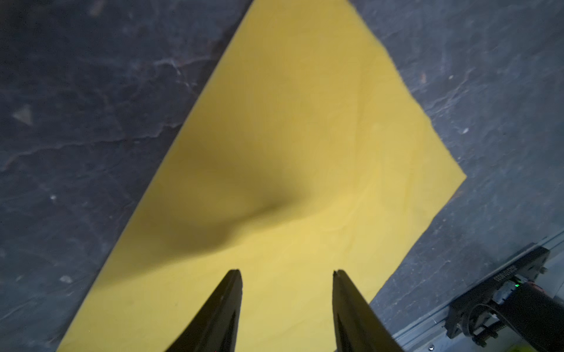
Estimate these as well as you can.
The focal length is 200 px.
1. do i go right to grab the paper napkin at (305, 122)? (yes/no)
Yes
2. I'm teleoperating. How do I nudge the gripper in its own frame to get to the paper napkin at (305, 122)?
Right by 1.1 centimetres, then up by 6.3 centimetres, then forward by 3.8 centimetres
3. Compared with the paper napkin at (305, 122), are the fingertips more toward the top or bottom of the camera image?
Bottom
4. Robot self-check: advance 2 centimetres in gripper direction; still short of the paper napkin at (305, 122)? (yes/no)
Yes
